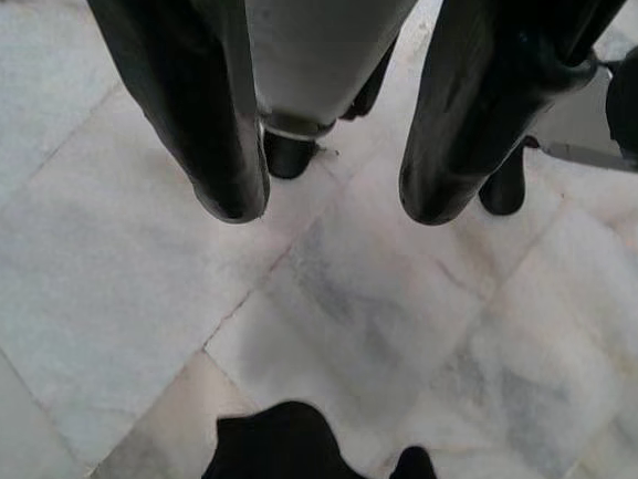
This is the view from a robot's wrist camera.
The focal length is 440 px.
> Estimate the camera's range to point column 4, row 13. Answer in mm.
Around 583 mm.
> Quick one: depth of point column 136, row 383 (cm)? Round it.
Maybe 59 cm.
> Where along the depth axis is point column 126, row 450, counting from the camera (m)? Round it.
Approximately 0.59 m.
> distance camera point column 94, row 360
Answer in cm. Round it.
59 cm or so.
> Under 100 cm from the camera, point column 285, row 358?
Yes.
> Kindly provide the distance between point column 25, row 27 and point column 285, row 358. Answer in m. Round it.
Roughly 0.56 m.
